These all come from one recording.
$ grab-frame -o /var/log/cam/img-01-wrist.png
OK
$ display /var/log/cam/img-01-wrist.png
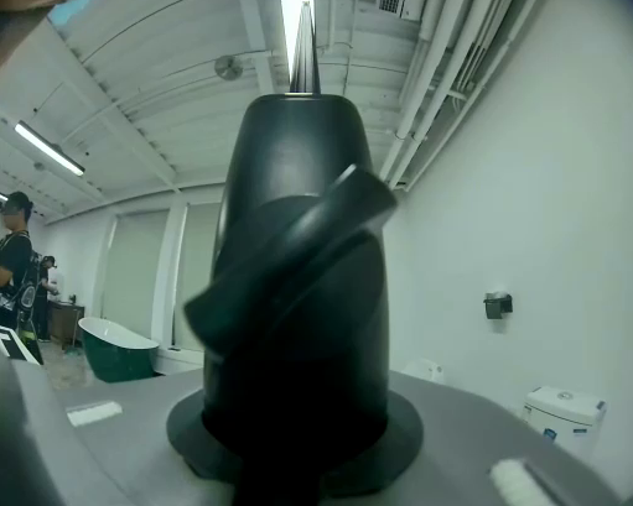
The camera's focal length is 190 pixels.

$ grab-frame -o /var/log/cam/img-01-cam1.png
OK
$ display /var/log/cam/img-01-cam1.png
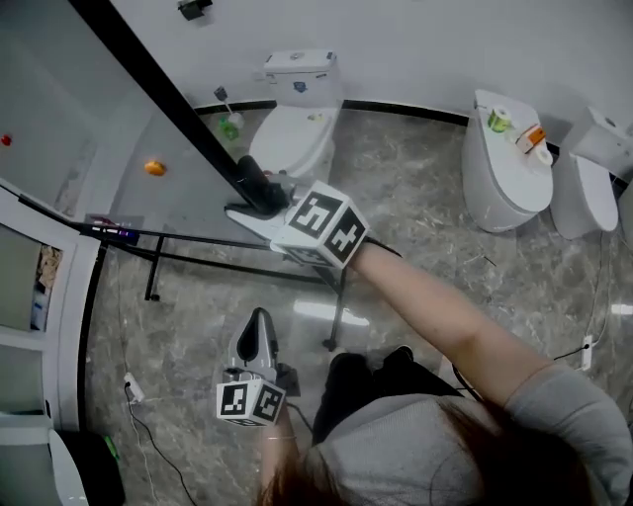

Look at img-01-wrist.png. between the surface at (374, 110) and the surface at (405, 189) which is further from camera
The surface at (405, 189).
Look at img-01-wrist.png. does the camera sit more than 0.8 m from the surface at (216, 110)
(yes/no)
Yes.
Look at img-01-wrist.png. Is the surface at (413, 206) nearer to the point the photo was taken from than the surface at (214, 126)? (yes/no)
No.
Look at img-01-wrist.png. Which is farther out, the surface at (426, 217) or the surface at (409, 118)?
The surface at (426, 217).
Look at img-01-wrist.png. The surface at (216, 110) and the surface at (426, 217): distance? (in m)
~2.35 m.
